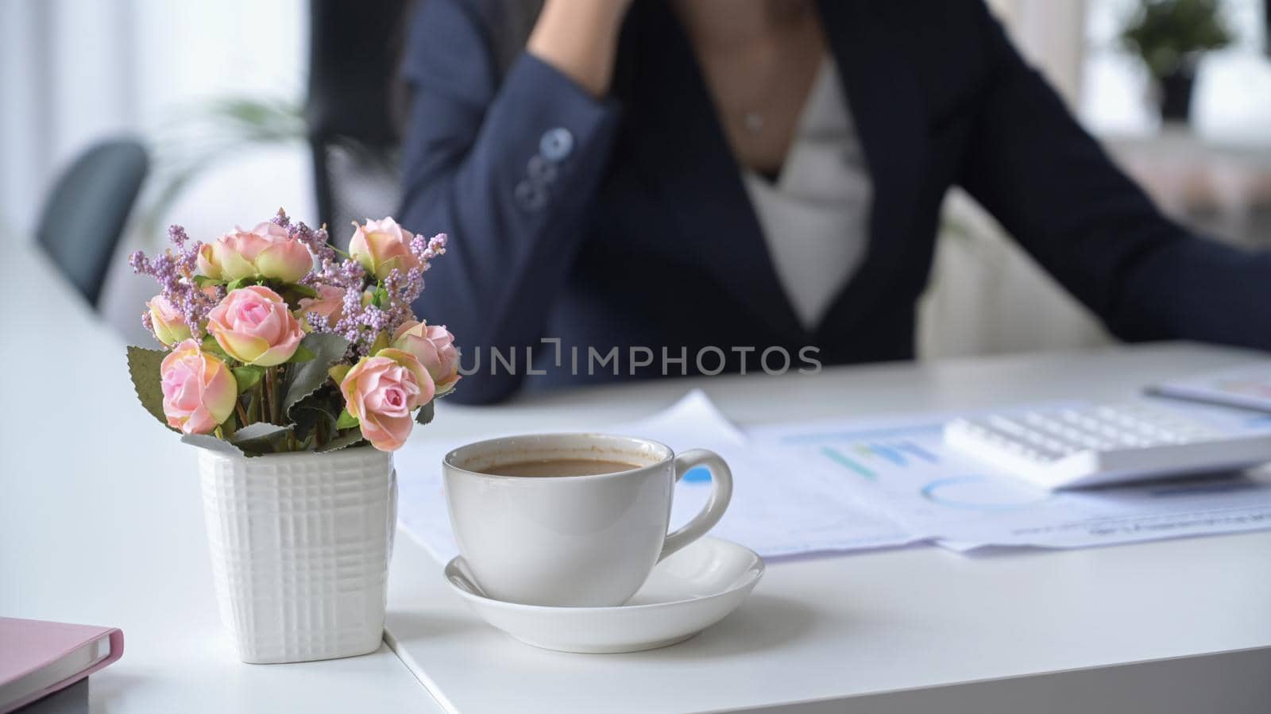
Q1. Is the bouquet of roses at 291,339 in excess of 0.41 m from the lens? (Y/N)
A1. Y

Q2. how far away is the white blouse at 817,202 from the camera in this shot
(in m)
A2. 1.897 m

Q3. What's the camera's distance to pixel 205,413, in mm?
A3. 839 mm

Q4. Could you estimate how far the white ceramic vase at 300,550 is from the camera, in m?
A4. 0.872 m

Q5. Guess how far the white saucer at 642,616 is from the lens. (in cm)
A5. 85.2 cm

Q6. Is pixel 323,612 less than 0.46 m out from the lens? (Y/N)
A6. N

